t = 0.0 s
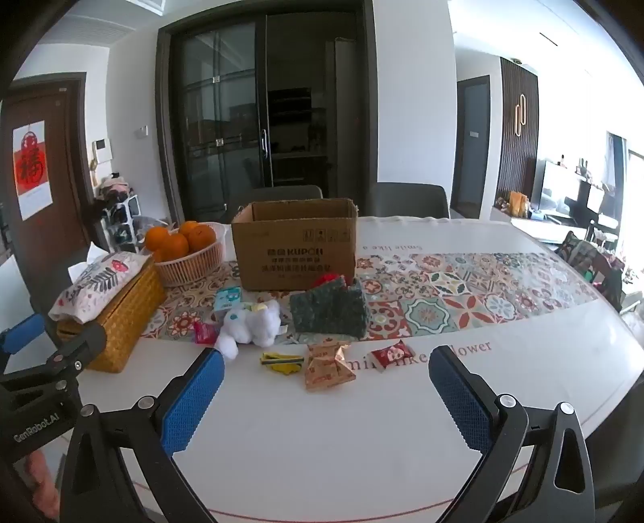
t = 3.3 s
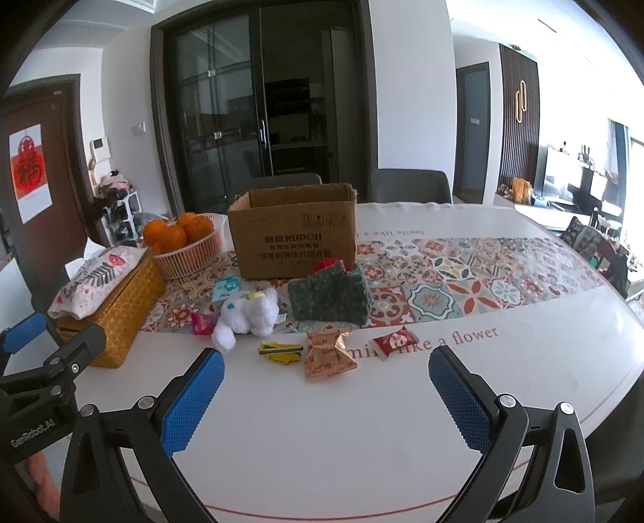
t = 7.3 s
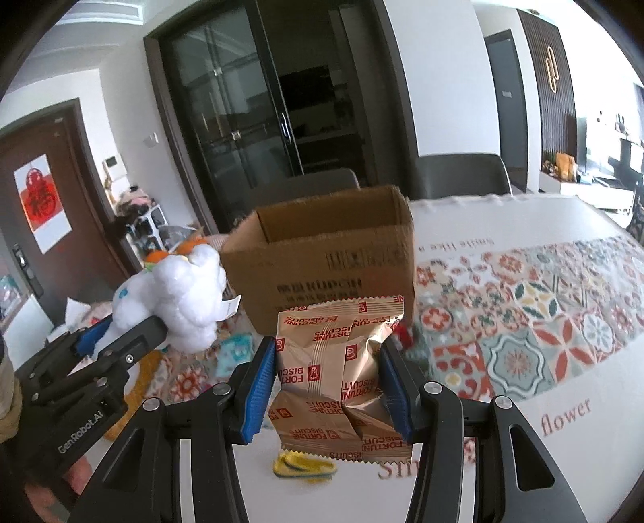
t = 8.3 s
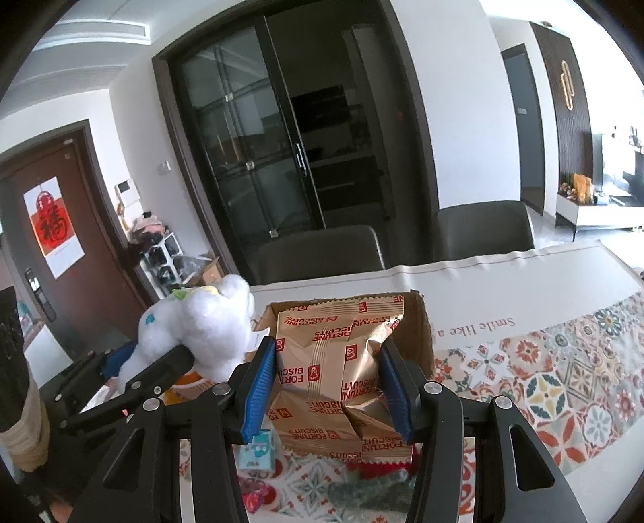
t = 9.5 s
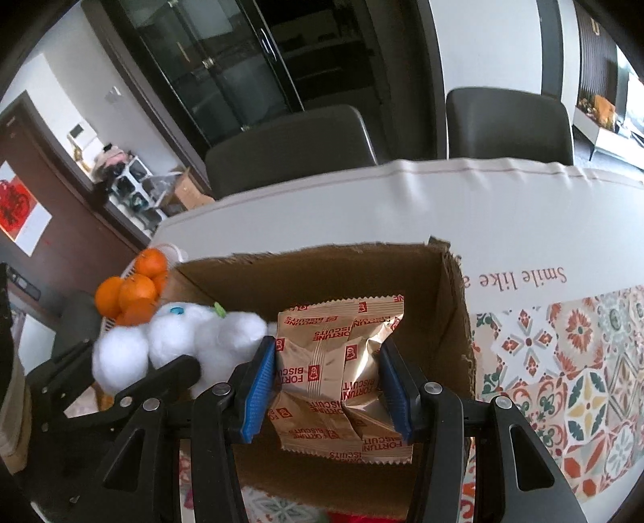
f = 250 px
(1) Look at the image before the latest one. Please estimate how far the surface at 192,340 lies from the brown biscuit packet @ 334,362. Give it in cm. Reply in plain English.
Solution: My estimate is 9.2cm.
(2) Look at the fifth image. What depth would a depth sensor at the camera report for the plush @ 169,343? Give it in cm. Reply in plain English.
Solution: The depth is 11.1cm.
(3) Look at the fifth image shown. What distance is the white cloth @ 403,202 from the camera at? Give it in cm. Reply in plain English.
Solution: The camera is 36.2cm from the white cloth @ 403,202.
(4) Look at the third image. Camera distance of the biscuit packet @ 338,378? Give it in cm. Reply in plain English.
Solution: Estimated at 9.0cm.
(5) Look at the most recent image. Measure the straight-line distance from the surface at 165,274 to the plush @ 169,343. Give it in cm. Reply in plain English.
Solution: It's about 33.0cm.
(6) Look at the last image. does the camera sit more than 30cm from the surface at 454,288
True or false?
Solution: False
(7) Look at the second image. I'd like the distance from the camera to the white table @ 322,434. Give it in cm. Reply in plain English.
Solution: Roughly 24.0cm.
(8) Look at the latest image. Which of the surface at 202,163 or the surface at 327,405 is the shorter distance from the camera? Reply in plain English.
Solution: The nearer one is the surface at 327,405.
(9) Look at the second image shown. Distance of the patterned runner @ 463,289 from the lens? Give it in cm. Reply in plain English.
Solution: That's 42.8cm.
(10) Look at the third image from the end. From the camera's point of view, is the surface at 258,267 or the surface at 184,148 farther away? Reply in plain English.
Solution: The surface at 184,148 lies farther out.
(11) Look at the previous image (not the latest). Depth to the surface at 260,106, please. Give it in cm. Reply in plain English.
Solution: The depth is 121.5cm.
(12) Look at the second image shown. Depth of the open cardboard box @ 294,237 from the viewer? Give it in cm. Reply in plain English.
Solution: Maybe 43.8cm.
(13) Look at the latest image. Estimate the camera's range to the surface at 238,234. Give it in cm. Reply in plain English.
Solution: 43.8cm or so.
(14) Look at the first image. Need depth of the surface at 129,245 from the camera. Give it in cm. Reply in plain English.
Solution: 150.8cm from the camera.
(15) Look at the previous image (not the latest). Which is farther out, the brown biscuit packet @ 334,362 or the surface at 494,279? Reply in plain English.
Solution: The surface at 494,279 is farther.
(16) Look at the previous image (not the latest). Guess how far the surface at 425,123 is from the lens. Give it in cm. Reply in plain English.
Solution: Somewhere near 106.7cm.
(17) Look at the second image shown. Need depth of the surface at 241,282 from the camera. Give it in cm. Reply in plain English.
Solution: It's roughly 49.8cm from the lens.
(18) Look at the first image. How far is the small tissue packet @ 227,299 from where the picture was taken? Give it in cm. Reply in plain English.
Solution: Around 43.7cm.
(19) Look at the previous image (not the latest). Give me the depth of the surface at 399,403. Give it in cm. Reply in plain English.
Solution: It's 7.6cm away.
